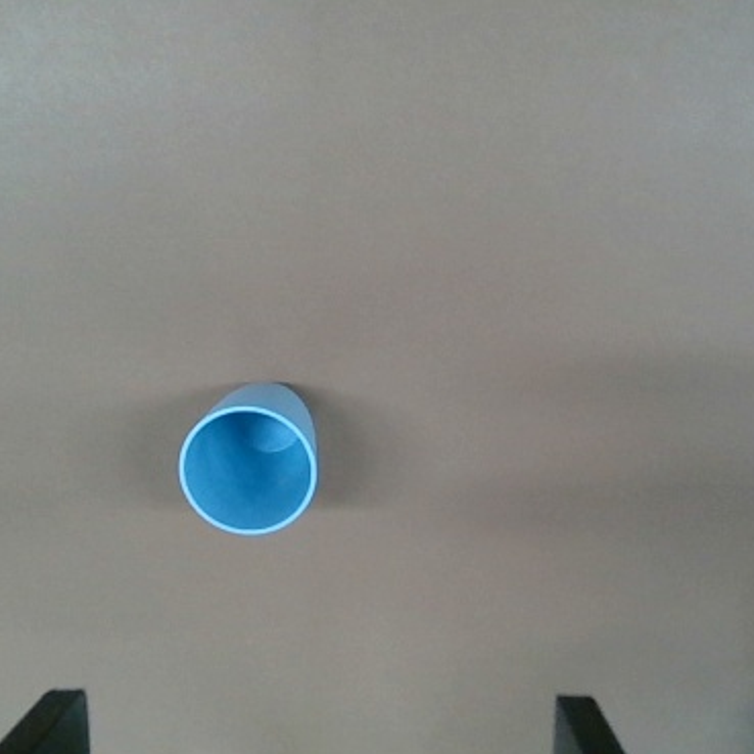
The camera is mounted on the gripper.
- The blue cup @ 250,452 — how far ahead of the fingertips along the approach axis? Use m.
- around 0.380m
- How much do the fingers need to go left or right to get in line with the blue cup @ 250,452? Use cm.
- left: 7.5cm
